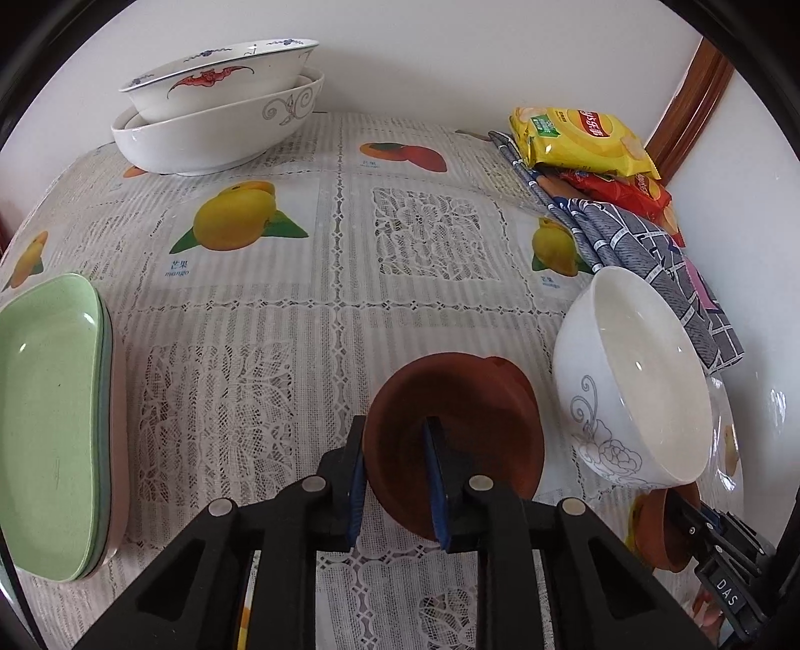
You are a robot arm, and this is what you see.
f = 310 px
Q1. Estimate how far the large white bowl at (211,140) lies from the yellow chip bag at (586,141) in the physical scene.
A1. around 361 millimetres

